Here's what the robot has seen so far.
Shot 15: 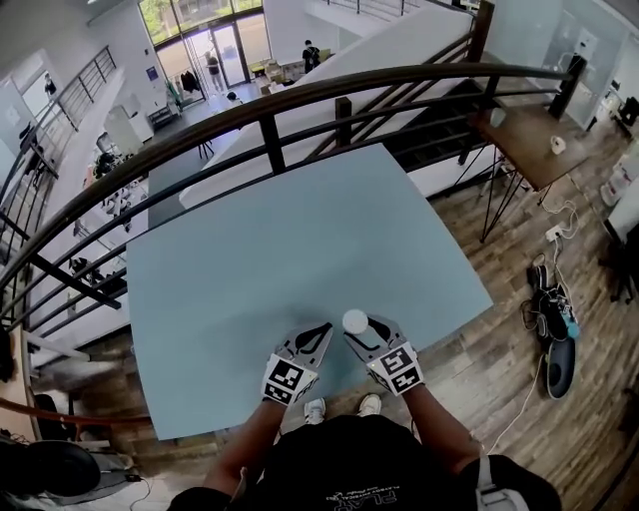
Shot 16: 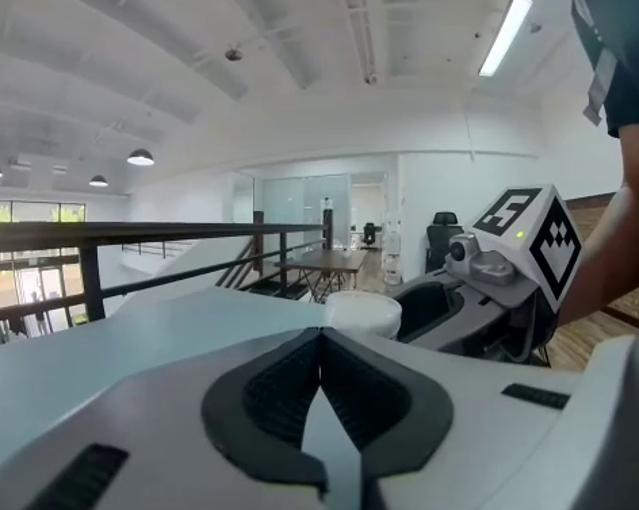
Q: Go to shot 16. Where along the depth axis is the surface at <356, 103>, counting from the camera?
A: Approx. 274 cm
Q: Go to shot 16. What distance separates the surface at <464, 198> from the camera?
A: Approx. 261 cm
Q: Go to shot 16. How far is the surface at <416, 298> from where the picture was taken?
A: Approx. 18 cm
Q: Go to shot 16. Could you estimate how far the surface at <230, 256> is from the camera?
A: Approx. 310 cm
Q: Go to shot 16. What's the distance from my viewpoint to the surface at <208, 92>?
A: Approx. 293 cm
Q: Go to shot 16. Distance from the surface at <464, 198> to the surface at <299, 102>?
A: Approx. 320 cm
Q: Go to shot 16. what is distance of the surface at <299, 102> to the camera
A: Approx. 302 cm
